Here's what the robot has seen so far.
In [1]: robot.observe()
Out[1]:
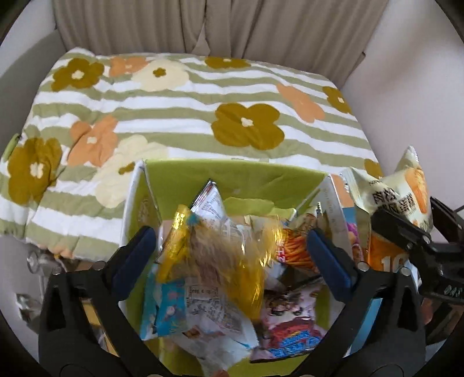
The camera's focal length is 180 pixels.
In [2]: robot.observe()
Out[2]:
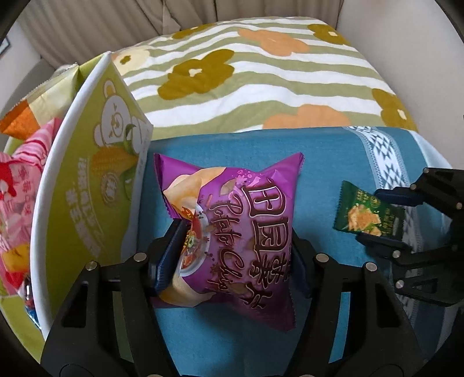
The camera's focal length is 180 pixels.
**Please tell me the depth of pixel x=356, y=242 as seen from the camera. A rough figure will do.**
around 136 mm

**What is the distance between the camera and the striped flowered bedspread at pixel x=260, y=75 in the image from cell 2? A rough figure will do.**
around 440 mm

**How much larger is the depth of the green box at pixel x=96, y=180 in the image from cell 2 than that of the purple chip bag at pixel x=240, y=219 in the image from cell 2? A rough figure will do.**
around 24 mm

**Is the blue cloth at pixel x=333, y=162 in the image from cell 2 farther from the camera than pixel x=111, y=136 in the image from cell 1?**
no

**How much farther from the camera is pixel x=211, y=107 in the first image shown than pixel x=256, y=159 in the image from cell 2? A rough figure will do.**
506 mm

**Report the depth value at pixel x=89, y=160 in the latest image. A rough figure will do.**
around 95 mm

